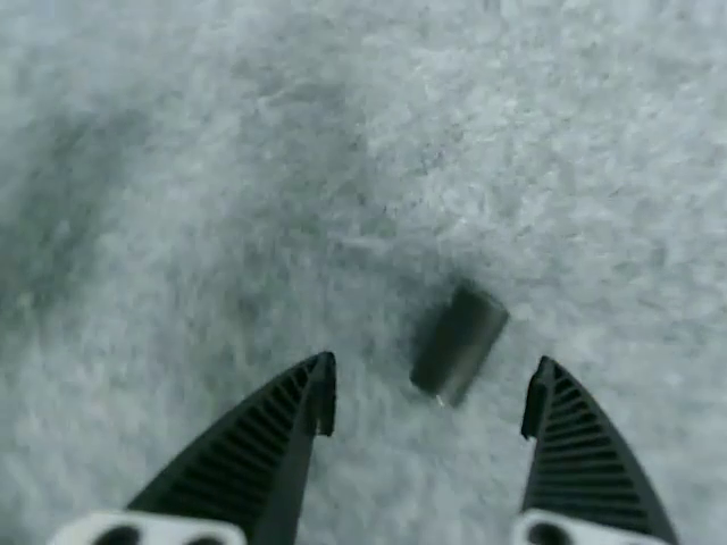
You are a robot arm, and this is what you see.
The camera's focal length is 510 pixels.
camera depth of the short black sleeve at 457,341: 153 mm
lens-to-spot at pixel 675,232 distance: 155 mm
the spot at pixel 210,395 depth value: 182 mm
the spot at pixel 362,354 distance from viewpoint: 171 mm
